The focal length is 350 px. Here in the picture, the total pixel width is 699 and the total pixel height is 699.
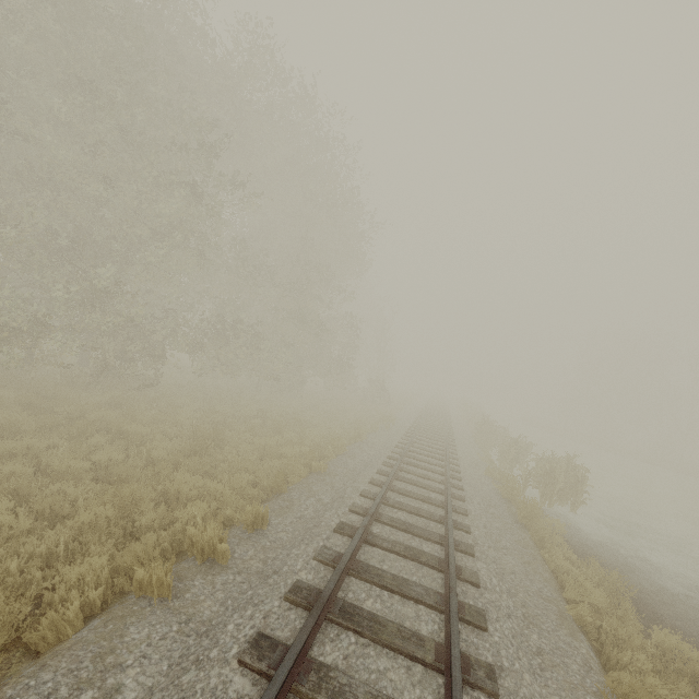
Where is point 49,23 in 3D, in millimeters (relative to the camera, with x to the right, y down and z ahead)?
(-8692, -9452, 10133)

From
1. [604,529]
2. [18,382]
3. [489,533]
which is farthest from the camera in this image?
[604,529]

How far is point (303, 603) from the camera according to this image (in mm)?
4215

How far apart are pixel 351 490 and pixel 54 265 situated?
1249 cm

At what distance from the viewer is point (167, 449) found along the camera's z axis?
29.8 ft

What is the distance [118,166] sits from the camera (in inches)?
483

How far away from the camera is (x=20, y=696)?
2.80 meters

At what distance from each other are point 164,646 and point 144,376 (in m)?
13.8

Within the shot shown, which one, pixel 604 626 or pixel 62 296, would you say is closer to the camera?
pixel 604 626

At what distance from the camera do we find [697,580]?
9.85m

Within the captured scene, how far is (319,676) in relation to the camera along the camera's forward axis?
3.32 m

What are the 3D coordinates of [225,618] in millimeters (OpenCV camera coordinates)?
(-1385, 3009, 3906)

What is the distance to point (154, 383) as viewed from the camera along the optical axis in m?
15.9

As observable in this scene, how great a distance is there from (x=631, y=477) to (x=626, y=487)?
21.1ft

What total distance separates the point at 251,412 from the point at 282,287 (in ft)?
25.6

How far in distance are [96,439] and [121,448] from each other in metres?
0.59

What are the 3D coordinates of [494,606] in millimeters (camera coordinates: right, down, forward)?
(2130, 3786, 5145)

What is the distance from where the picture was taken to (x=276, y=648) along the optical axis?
352cm

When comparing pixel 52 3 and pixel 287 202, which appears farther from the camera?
pixel 287 202

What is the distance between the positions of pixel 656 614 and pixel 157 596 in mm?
9757

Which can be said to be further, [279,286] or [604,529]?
[279,286]

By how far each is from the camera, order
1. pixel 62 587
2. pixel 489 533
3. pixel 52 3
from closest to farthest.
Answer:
pixel 62 587, pixel 489 533, pixel 52 3
